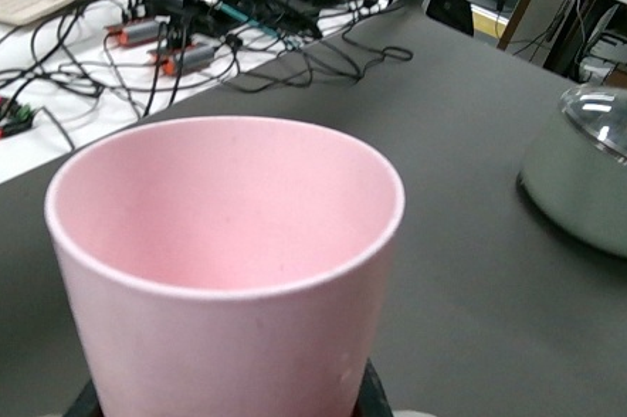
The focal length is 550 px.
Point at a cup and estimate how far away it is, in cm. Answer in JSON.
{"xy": [226, 241], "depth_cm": 15.5}
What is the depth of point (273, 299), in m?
0.08
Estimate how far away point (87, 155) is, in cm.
12.3
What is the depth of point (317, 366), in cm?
9.7
